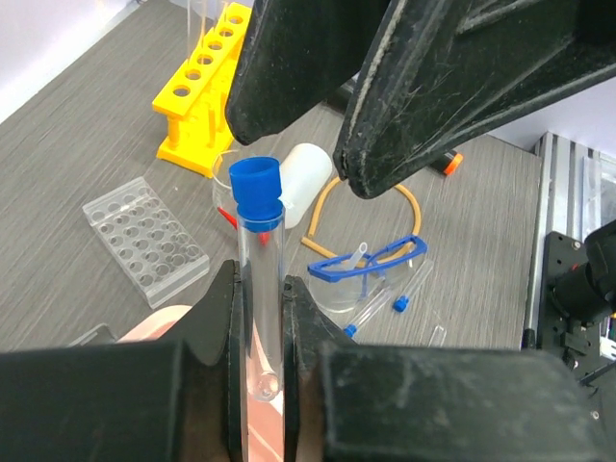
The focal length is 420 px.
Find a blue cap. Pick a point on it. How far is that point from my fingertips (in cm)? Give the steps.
Where the fingertips would meet: pixel (268, 283), depth ≈ 14.9 cm
Blue cap: pixel (255, 170), depth ≈ 10.0 cm
Ahead = object depth - fingertip depth = 10.0 - 14.9 = -4.9 cm
Right of the fingertips ≈ -0.2 cm
Down from the fingertips ≈ -3.3 cm
Total distance = √(ahead² + right² + down²) = √((-4.9)² + (-0.2)² + (-3.3)²) = 5.9 cm
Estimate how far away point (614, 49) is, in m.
0.10
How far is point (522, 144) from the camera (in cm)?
72.2
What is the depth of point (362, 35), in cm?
13.2
